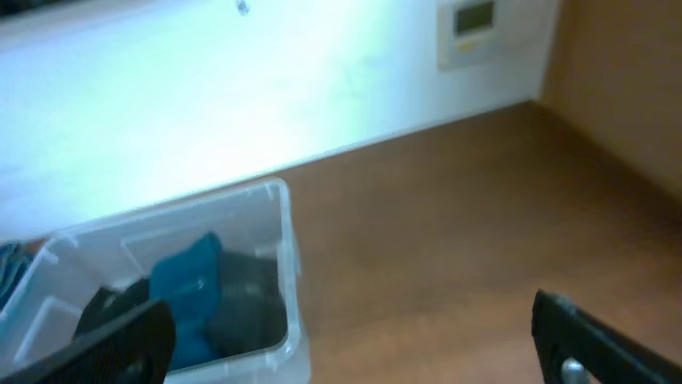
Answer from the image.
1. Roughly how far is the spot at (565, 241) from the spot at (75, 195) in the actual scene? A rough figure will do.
36 inches
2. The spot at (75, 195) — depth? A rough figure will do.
28 inches
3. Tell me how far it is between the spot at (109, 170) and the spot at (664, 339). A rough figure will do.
36 inches
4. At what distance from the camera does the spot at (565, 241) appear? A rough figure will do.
20 inches
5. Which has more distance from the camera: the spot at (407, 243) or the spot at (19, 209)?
the spot at (19, 209)
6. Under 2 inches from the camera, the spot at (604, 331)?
nope
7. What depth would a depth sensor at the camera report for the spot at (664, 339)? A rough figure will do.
16 inches
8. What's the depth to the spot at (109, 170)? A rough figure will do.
28 inches
